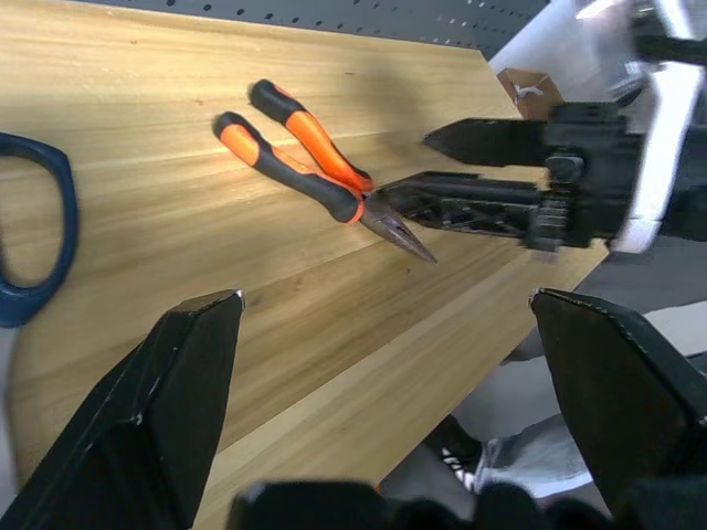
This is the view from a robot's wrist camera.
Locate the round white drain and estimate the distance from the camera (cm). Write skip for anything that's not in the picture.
skip
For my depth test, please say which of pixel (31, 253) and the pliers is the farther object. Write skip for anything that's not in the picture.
the pliers
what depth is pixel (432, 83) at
40.8 cm
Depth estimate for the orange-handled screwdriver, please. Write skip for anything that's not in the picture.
skip
